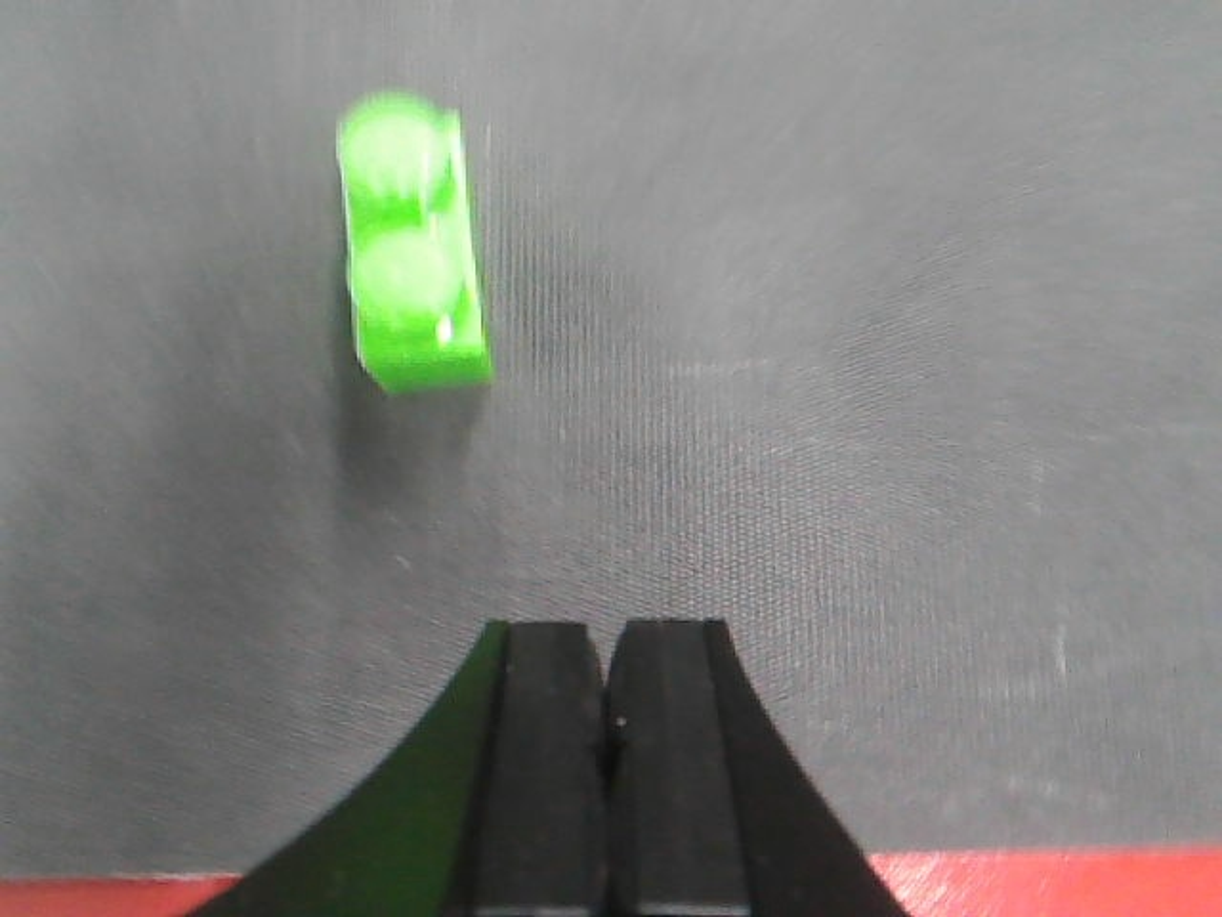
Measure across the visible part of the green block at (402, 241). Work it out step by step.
Physical size ~ 3.2 cm
Opposite edges: (347, 249), (472, 232)
Size in the image = sqrt((472 - 347)**2 + (249 - 232)**2) = 126 px
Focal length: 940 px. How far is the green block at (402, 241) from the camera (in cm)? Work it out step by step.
Depth = focal length * physical size / size in the image = 940 * 3.2 / 126 = 23.9 cm
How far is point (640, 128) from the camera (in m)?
0.285
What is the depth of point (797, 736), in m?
0.259
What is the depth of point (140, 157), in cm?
27.7
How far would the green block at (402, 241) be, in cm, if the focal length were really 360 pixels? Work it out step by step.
Depth = focal length * physical size / size in the image = 360 * 3.2 / 126 = 9.1 cm
